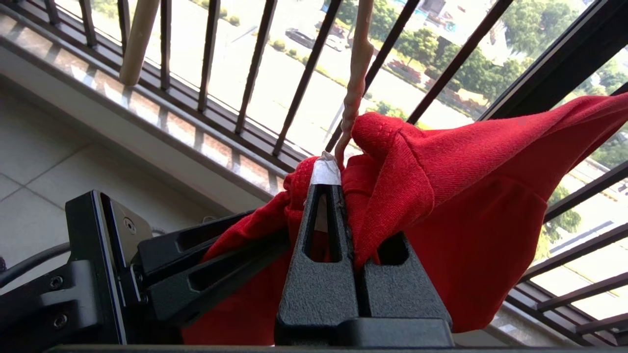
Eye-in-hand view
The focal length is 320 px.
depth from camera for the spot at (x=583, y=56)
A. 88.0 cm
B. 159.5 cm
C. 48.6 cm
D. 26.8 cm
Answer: C.
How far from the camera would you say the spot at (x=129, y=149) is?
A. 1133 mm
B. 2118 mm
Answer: A.
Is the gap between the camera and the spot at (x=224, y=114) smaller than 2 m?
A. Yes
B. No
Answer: A.
